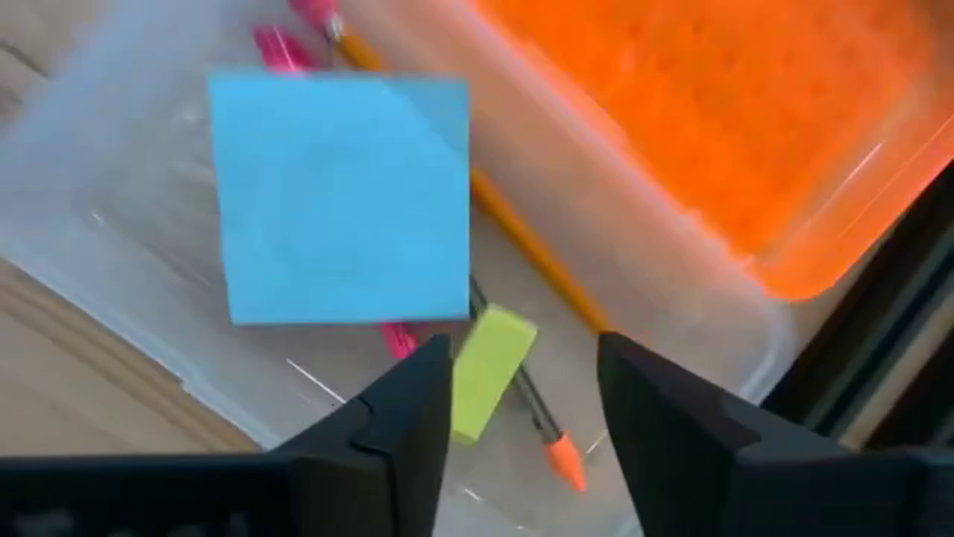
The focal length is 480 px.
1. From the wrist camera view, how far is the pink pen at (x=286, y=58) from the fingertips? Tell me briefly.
Looks like 0.128 meters.
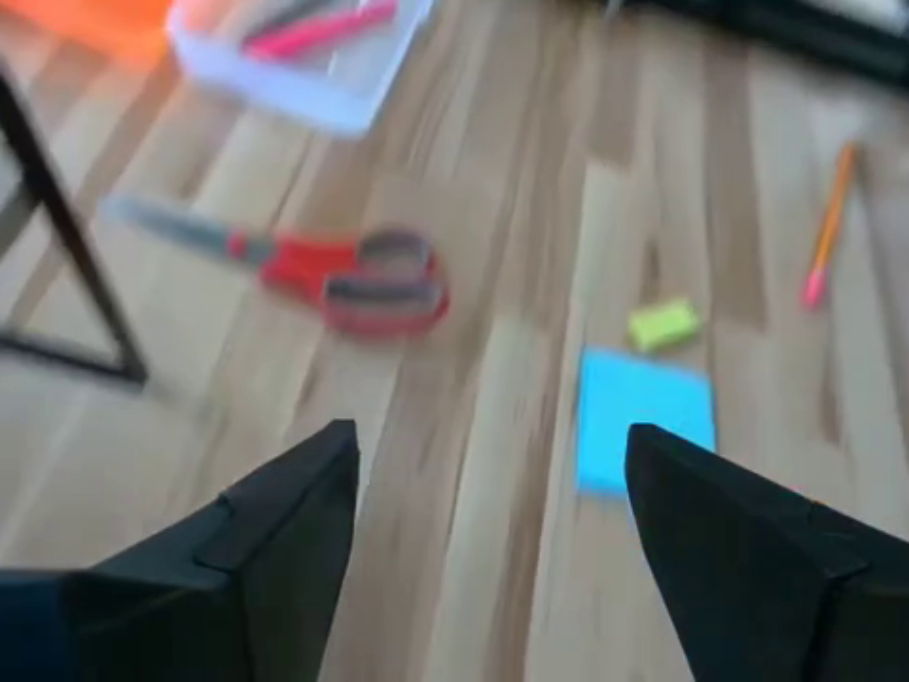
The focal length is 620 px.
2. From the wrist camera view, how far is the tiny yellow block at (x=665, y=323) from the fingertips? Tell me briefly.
Looks like 0.286 meters.
